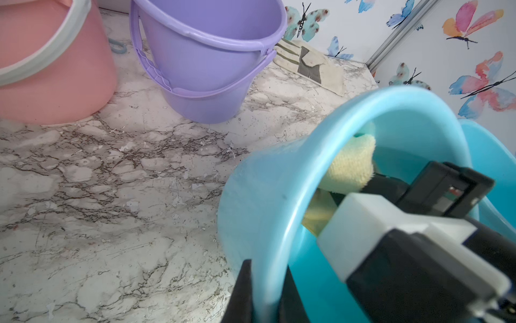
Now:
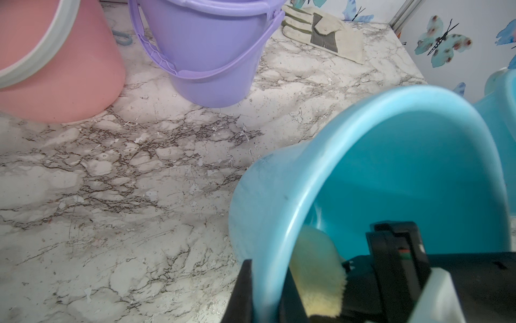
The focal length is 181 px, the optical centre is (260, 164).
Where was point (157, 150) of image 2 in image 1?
[142, 160]
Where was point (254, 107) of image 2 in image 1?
[242, 126]
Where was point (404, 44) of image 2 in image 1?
[378, 82]
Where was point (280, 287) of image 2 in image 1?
on the gripper
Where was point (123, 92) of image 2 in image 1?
[112, 99]
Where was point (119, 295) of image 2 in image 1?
[86, 311]
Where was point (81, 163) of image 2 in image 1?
[58, 167]
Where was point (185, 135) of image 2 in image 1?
[172, 147]
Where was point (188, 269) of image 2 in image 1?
[164, 283]
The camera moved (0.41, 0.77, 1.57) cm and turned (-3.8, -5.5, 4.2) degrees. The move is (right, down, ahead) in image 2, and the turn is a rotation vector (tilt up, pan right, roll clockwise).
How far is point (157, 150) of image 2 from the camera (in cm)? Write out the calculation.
Match in image 1: (142, 160)
Lens distortion: small
Without the rotation = (142, 160) rotated by (3.8, 5.5, -4.2) degrees = (165, 156)
Parallax in x = 165 - 157 = 8 px, too small to triangulate
Depth by eye ≈ 28.4 cm
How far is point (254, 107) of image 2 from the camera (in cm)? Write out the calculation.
Match in image 1: (242, 126)
Lens distortion: small
Without the rotation = (242, 126) rotated by (3.8, 5.5, -4.2) degrees = (256, 114)
Parallax in y = 114 - 107 = 7 px, too small to triangulate
Depth by eye ≈ 35.7 cm
